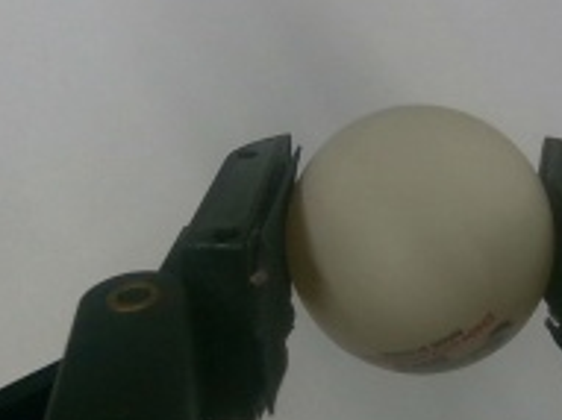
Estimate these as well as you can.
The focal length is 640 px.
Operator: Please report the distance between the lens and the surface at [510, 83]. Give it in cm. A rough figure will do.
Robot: 30 cm
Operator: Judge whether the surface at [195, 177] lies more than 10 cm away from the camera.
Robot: Yes
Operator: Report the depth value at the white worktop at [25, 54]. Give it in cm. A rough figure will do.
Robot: 27 cm
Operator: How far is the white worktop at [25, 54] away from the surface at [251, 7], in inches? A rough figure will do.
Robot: 4 in
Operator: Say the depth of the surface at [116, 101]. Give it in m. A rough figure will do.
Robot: 0.27 m
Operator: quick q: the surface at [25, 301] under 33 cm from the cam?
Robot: Yes
